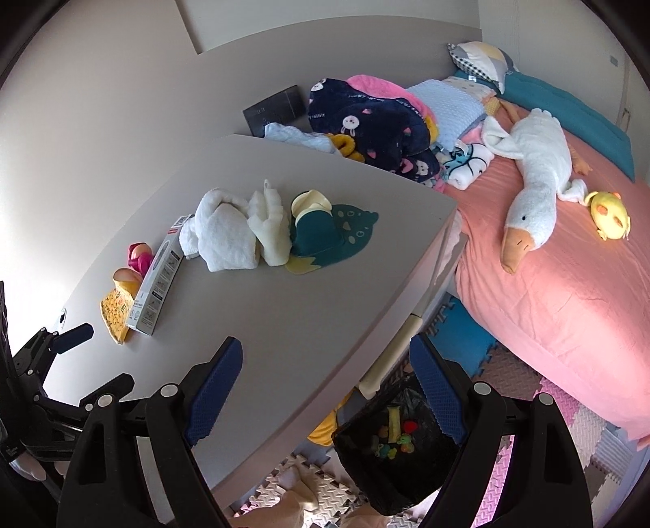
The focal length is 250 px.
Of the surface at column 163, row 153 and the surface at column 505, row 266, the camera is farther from the surface at column 505, row 266.
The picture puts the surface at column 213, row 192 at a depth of 21.6 cm.
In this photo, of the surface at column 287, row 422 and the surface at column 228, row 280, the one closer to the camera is the surface at column 287, row 422.
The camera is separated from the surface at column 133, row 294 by 23.6 cm.
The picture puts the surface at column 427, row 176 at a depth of 48.6 cm.
